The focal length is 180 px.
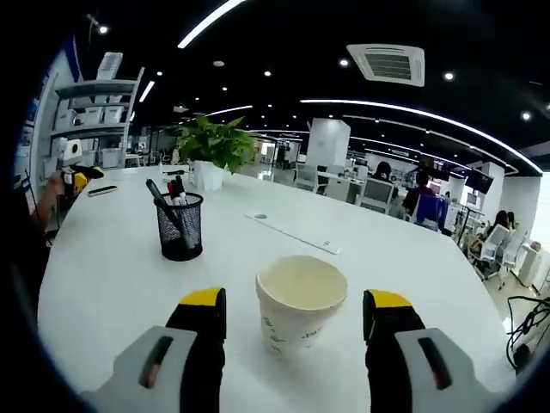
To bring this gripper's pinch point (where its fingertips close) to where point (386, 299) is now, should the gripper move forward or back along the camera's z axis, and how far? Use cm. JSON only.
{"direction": "back", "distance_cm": 4.7}

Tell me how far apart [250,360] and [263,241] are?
268 mm

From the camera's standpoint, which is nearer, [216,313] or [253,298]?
[216,313]

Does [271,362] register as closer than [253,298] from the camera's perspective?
Yes

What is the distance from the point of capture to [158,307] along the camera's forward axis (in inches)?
5.97

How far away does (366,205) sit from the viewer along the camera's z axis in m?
2.501

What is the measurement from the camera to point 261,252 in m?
0.337

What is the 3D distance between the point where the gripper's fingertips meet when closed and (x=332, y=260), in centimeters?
23.5

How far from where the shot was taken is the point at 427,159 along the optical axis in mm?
2366

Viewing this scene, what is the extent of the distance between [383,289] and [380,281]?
0.95 inches

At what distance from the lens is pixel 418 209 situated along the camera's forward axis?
171.2 cm

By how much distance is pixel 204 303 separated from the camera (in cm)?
8.1

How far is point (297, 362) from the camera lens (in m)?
0.131

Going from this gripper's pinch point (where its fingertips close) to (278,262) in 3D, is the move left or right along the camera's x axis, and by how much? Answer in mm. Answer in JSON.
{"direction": "left", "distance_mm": 19}

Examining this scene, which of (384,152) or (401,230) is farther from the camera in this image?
(384,152)

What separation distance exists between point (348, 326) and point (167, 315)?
22.0 centimetres

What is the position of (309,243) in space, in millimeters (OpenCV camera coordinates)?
(47, 76, 409)

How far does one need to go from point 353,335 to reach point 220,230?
0.345m

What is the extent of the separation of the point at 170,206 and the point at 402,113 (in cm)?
513.0

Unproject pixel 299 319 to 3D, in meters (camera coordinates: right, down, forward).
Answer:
(0.006, 0.067, 0.096)

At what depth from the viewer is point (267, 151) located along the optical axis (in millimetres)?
5030

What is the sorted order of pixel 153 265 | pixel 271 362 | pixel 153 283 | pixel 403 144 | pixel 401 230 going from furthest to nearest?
pixel 403 144, pixel 401 230, pixel 153 265, pixel 153 283, pixel 271 362

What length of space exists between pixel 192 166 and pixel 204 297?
0.870 meters

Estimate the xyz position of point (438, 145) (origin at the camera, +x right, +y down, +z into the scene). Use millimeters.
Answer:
(4840, -2075, 4110)

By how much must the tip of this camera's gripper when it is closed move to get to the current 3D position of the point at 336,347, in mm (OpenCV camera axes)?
(41, 96, 25)

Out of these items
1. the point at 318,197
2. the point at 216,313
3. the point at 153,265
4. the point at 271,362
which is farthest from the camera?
the point at 318,197

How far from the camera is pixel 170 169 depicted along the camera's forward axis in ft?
4.124
